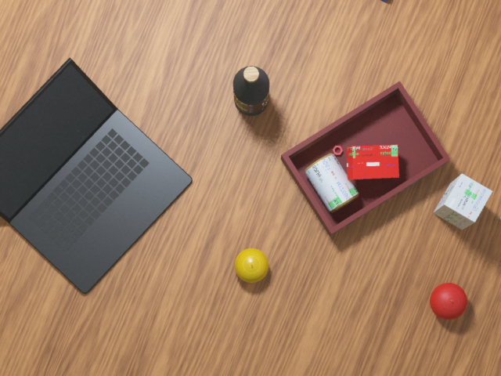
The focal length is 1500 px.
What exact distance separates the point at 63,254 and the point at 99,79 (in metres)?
0.391

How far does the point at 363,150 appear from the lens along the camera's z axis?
3.175 meters

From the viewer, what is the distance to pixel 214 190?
10.702ft

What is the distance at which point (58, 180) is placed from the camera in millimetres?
3253

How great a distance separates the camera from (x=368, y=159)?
3178mm

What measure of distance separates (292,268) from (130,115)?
0.486 metres

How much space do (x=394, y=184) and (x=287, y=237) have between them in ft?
0.855

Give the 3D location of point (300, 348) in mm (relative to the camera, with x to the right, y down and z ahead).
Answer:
(107, 344, 3225)

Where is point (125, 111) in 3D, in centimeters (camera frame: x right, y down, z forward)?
(-27.3, -16.7, 328.1)

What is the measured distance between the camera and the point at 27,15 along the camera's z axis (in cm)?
330.4

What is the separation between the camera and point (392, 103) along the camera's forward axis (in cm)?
327.9

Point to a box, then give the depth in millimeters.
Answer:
(463, 202), 3067 millimeters

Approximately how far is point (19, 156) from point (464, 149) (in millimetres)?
959

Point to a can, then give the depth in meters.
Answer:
(331,182), 3.186 meters

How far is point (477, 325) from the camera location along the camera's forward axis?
3.229 metres

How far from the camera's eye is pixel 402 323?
127.17 inches
